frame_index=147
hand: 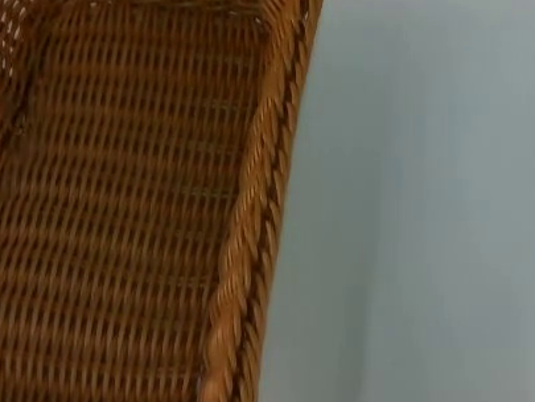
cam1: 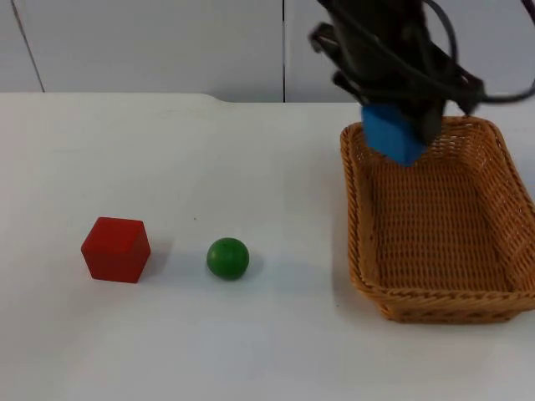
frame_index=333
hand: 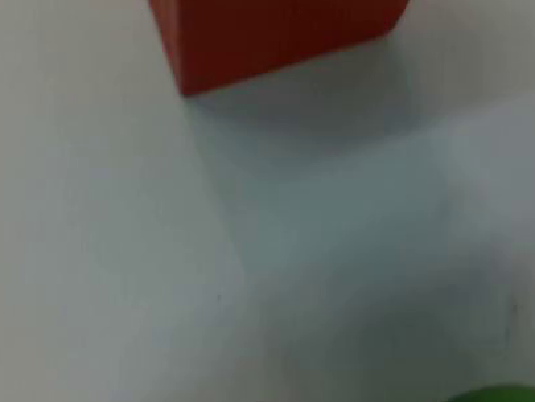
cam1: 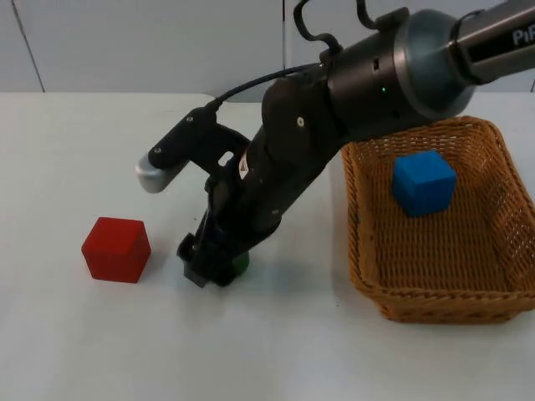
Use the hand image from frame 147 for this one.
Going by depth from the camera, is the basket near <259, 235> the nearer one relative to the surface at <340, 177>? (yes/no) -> Yes
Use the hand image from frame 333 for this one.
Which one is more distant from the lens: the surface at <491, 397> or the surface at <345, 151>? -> The surface at <345, 151>
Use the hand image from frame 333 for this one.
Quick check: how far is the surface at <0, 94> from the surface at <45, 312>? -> 4.2cm
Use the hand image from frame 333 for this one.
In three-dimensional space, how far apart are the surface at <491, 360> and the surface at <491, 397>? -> 3.0cm
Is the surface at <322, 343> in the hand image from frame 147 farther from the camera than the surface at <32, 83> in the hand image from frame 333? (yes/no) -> Yes
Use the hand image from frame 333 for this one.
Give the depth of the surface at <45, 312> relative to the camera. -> 14.6cm
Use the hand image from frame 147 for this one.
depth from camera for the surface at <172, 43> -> 45.6cm
